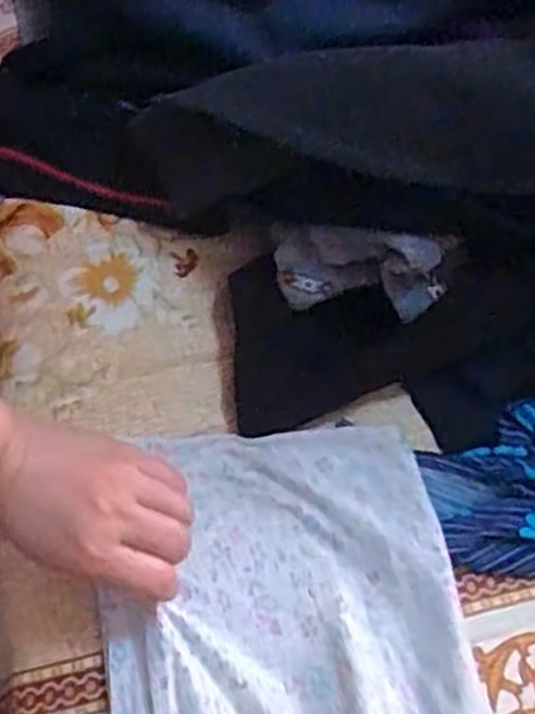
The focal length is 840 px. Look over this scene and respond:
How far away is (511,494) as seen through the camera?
534 mm

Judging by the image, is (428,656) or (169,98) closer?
(428,656)

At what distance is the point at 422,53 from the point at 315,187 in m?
0.10

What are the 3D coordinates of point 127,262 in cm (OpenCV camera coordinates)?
(-9.5, -6.4, 55.6)

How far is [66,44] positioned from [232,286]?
219 millimetres

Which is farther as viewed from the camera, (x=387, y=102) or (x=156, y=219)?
(x=156, y=219)

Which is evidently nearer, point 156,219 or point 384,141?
point 384,141

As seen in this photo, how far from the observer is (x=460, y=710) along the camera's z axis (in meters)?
0.47

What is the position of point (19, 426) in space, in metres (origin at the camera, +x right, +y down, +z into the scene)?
(-0.128, 0.035, 0.425)

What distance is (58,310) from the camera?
0.54 meters

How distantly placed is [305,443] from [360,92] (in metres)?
0.21

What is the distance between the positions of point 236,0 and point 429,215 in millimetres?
183

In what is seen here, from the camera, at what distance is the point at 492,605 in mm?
515

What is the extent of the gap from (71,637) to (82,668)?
1.6 centimetres

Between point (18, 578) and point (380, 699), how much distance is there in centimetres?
20.5

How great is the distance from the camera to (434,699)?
47.0cm

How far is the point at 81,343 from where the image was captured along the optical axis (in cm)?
53.5

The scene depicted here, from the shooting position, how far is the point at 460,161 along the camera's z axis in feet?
1.60

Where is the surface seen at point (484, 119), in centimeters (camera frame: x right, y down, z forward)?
(11.6, -13.2, 47.5)

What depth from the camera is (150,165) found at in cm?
55.4

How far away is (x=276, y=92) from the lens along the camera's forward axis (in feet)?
1.65
